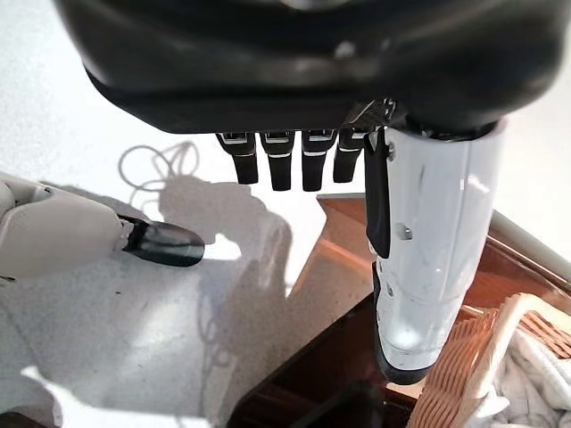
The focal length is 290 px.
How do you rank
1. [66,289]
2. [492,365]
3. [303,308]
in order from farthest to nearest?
[303,308]
[66,289]
[492,365]

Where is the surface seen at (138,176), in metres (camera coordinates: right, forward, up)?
(-0.249, 0.462, 0.056)

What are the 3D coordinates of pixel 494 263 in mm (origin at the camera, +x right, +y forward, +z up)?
(193, 277, -51)

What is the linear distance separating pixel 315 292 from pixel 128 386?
0.327 m

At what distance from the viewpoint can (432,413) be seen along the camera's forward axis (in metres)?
0.190

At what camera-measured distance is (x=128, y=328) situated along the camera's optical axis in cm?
43.2

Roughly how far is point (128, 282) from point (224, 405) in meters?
0.252

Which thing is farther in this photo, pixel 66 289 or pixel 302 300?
pixel 302 300

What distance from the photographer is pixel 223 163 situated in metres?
0.515

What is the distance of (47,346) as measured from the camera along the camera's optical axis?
0.396 meters

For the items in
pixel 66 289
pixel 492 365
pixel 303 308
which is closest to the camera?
pixel 492 365

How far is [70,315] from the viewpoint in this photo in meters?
0.409

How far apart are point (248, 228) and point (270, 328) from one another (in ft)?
0.594

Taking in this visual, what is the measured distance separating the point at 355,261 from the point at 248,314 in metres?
0.237

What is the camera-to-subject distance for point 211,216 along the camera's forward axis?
19.54 inches

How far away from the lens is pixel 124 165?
0.456 m

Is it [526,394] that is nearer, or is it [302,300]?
[526,394]

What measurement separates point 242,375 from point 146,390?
0.144 m

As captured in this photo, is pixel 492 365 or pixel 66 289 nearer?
pixel 492 365

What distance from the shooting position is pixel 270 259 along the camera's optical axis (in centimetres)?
52.6

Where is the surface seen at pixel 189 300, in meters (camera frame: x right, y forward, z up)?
(-0.169, 0.467, -0.146)

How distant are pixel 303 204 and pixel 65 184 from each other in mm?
384

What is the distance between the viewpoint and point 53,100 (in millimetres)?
432
